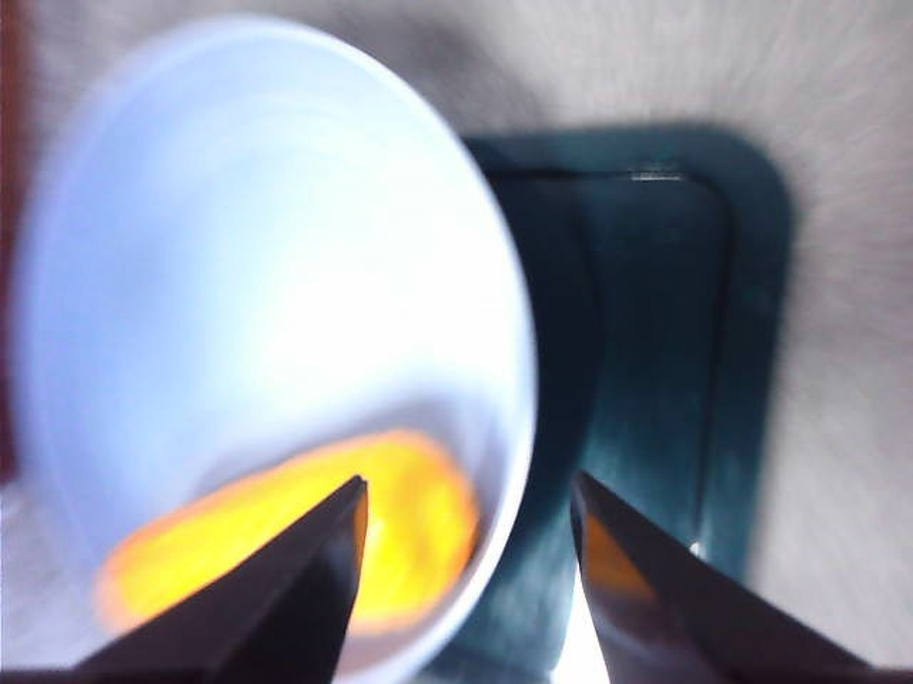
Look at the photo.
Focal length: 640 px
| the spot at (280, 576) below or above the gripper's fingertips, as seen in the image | below |
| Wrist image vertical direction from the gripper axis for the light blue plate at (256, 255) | up |
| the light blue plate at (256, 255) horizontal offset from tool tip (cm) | left by 7.4 |
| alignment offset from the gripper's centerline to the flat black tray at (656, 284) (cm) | right by 4.8; up by 2.6 |
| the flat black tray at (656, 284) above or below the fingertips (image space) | above |
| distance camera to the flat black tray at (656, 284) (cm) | 16.5 |
